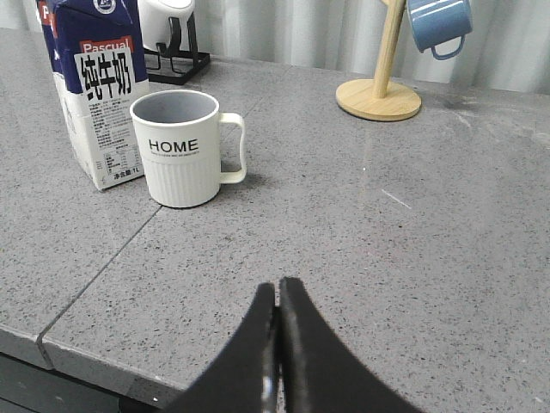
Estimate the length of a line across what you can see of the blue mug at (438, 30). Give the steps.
Physical size ≈ 7.3 cm
Edge pixels: (412, 30), (472, 30)
Size in pixels = 472 − 412 = 60 px
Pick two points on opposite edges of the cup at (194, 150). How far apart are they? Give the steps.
Physical size ≈ 11.6 cm
Edge pixels: (180, 90), (206, 200)
Size in pixels = √((206 − 180)² + (200 − 90)²) = 113 px
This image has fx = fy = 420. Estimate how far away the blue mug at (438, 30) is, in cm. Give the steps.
Distance = focal length × physical size ÷ size in pixels = 420 × 7.3 ÷ 60 = 51.1 cm
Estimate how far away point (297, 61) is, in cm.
80.7
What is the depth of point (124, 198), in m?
0.445
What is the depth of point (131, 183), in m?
0.468
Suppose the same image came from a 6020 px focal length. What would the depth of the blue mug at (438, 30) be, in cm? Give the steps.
Distance = focal length × physical size ÷ size in pixels = 6020 × 7.3 ÷ 60 = 732.4 cm
